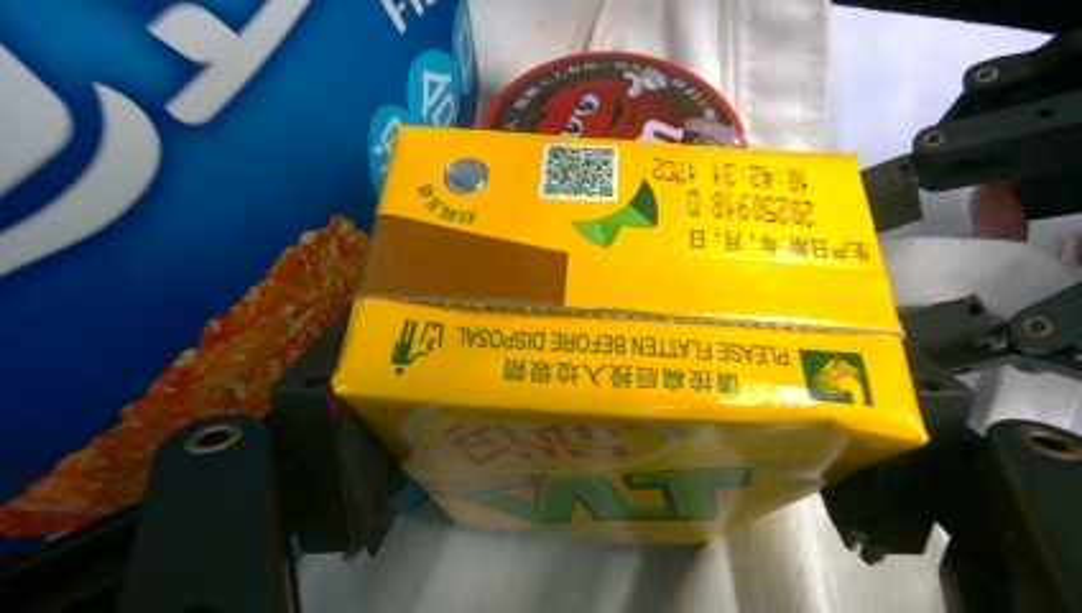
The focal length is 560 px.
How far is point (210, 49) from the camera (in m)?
0.06
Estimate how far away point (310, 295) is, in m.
0.09
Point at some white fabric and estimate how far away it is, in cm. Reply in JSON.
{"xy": [779, 568], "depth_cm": 11.9}
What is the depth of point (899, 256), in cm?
16.4
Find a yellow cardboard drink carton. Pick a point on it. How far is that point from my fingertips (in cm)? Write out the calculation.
Where the fingertips would meet: at (590, 316), depth ≈ 11.2 cm
Yellow cardboard drink carton: at (621, 366), depth ≈ 6.5 cm
Forward = object depth − fingertip depth = 6.5 − 11.2 = -4.7 cm
Right of the fingertips ≈ 0.0 cm
Down from the fingertips ≈ 0.5 cm
Distance = √(forward² + right² + down²) = √((-4.7)² + 0.0² + 0.5²) = 4.7 cm
